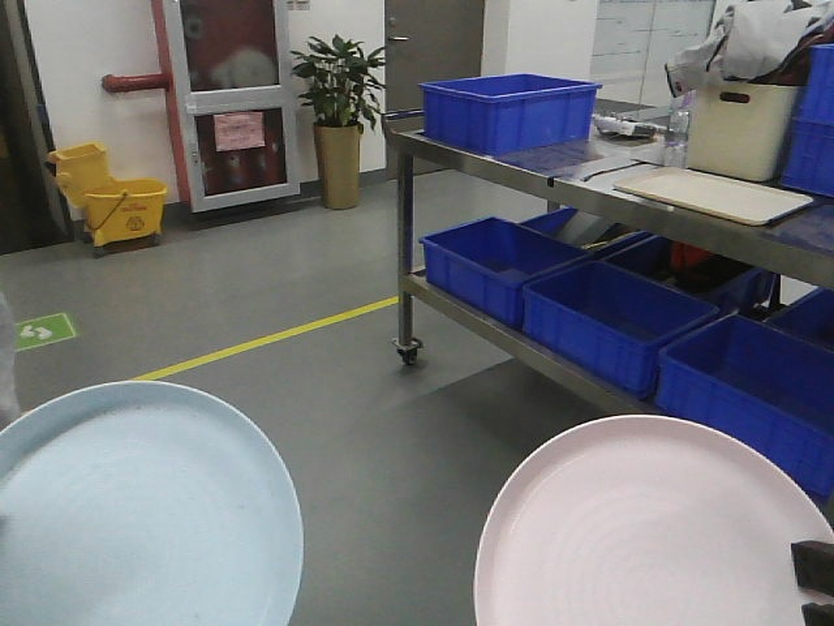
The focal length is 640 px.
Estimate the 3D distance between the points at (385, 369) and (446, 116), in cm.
96.9
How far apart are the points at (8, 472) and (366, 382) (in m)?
2.018
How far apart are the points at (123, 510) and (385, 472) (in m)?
1.659
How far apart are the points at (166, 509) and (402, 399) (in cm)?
190.4
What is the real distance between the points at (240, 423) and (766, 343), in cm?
154.0
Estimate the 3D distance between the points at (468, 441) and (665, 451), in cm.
173.4
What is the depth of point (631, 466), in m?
0.366
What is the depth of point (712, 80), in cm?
154.8
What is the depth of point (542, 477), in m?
0.369
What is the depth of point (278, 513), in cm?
36.7
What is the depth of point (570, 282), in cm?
189.6
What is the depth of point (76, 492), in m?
0.350
